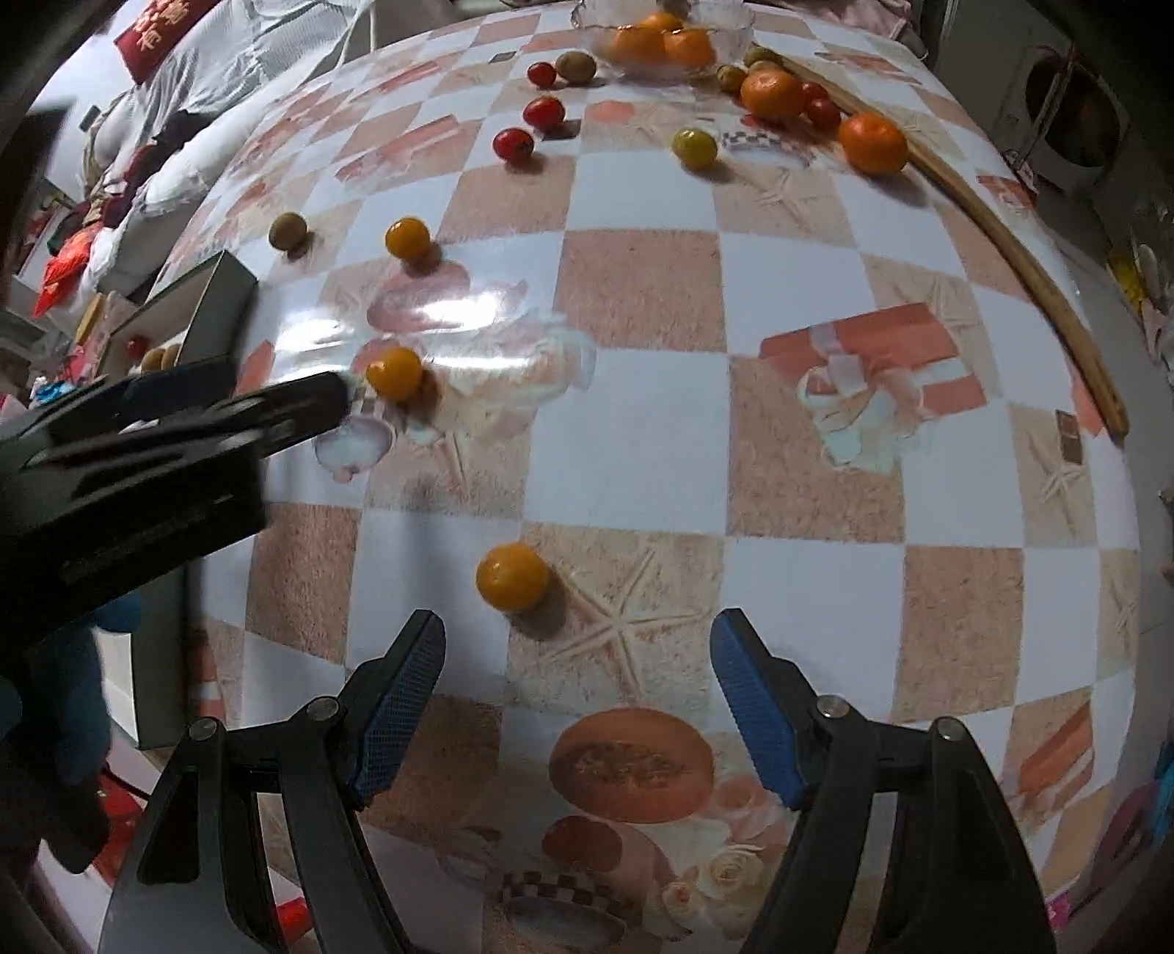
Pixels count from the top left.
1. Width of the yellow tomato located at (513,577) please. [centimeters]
2.1 centimetres
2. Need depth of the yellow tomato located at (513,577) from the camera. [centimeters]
12.9 centimetres
